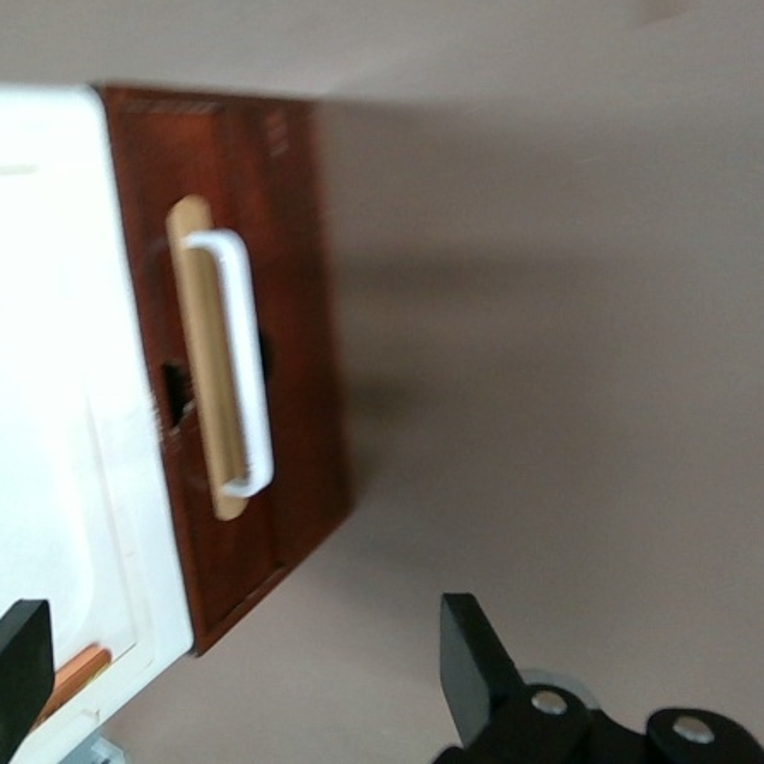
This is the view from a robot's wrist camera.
| end effector tip to the white bar handle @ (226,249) distance | 0.249 m |
